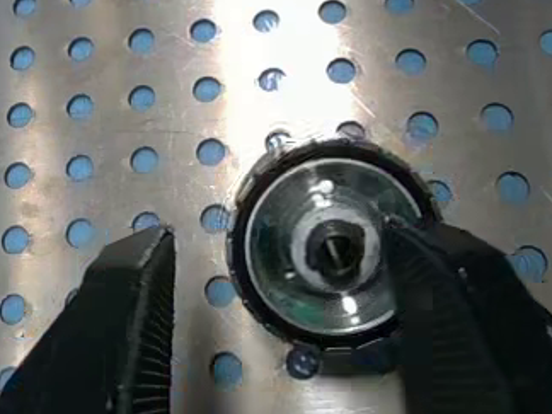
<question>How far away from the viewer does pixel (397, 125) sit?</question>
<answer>~13.7 centimeters</answer>
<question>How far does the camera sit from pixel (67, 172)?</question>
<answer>~14.1 centimeters</answer>
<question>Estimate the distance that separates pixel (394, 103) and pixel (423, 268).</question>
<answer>~4.6 centimeters</answer>
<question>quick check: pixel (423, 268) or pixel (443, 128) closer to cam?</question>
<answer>Pixel (423, 268)</answer>
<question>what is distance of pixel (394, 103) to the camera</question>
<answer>~13.9 centimeters</answer>
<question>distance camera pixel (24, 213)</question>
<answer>~13.9 centimeters</answer>
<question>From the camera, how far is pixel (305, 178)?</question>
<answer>~12.3 centimeters</answer>
